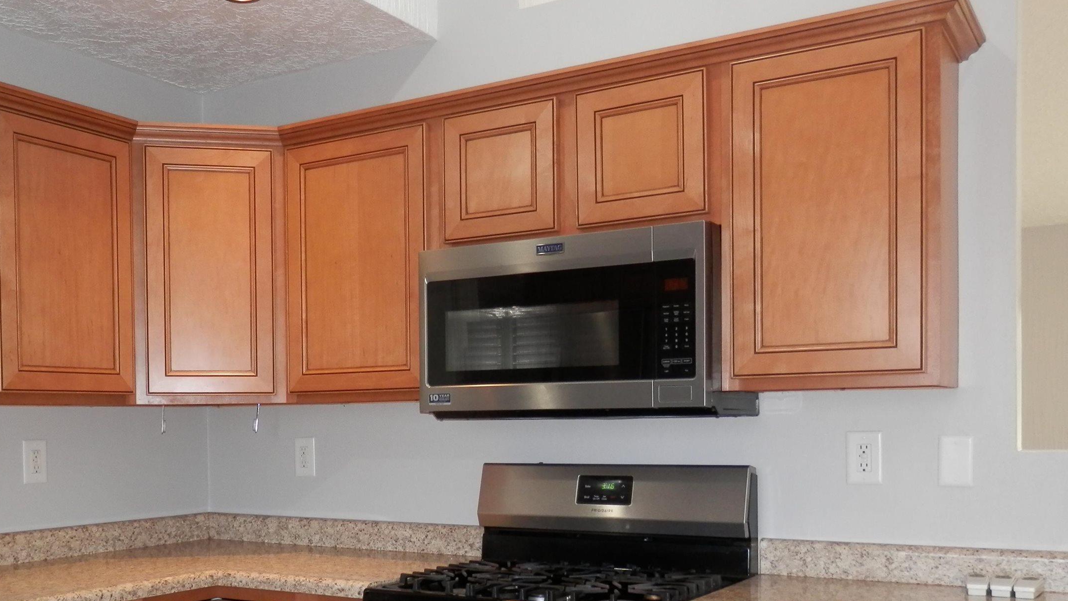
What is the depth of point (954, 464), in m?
2.529
